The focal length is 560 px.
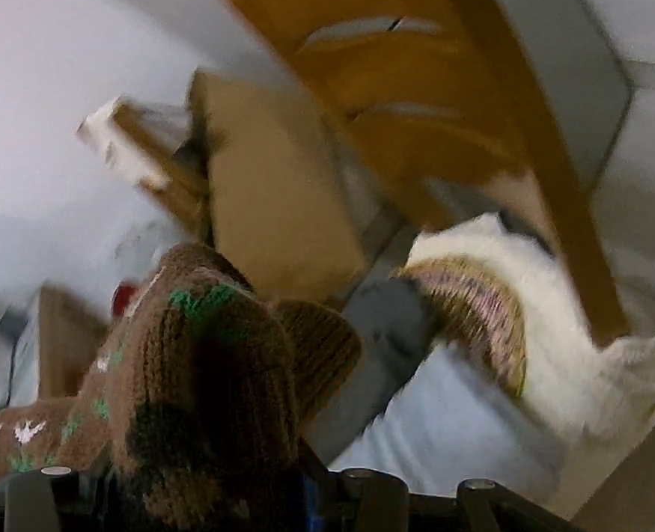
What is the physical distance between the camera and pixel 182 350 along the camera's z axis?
0.360ft

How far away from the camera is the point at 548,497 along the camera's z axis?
42.1 cm

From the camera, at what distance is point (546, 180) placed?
368 millimetres

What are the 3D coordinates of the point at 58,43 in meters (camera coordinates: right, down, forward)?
(-0.567, -0.512, 1.060)

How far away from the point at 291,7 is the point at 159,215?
2.797 ft

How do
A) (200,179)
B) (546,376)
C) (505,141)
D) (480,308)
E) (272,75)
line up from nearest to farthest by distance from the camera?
(505,141) < (546,376) < (480,308) < (200,179) < (272,75)

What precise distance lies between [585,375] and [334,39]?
400 millimetres

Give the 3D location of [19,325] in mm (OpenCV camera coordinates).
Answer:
(-665, 124, 1075)

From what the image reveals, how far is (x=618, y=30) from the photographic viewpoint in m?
1.048

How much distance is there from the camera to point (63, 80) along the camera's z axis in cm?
109.1

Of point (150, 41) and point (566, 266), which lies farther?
point (150, 41)

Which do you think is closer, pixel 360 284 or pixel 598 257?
pixel 598 257

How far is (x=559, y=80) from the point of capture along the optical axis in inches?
40.33

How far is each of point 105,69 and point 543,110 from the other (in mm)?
1063

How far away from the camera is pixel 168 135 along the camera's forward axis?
2.608 ft

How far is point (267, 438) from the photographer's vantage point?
109 millimetres

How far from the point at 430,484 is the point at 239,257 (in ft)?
1.358

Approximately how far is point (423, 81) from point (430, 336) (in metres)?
0.301

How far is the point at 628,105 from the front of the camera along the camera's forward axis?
1.169 m

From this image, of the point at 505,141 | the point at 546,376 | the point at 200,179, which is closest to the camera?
the point at 505,141

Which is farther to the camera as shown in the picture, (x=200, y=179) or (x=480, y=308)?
(x=200, y=179)

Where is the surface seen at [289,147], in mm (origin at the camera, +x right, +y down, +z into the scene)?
(-57, -189, 878)

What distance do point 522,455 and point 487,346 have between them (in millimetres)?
145
